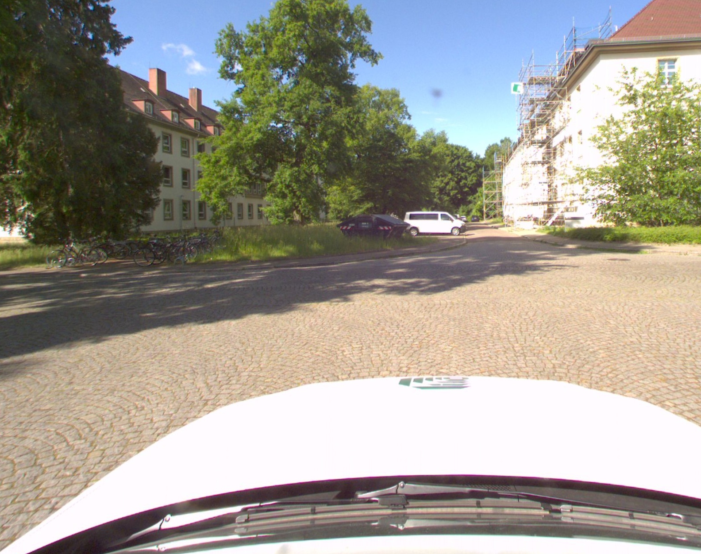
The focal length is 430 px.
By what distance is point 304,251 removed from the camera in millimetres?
18852

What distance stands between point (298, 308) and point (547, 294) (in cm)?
447

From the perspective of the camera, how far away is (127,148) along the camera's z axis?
28745 mm

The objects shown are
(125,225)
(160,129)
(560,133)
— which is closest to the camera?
(125,225)

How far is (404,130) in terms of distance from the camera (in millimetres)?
58351

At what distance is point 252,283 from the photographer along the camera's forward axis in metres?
11.2

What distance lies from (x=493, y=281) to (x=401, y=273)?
262 centimetres

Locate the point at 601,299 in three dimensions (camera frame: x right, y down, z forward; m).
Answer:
(4.26, 0.41, 6.77)

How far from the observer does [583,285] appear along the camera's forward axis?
8.31 meters

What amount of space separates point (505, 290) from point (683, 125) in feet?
55.7

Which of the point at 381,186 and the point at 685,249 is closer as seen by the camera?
the point at 685,249

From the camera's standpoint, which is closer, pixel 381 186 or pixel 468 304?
pixel 468 304

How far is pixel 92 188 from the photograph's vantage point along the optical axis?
25.4m

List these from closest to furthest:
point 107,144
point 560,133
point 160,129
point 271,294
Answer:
point 271,294 < point 107,144 < point 560,133 < point 160,129

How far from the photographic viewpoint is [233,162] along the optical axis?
38.1m

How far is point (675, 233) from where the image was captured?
16.0m

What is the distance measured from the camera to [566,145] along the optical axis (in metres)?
33.2

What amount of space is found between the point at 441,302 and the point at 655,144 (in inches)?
785

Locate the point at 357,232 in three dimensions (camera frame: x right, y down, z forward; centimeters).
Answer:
(51, -233, 2274)

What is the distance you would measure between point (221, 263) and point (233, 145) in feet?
69.9

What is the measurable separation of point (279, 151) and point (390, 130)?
25.9 m

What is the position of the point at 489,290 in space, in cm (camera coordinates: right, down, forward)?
(283, 28, 838)
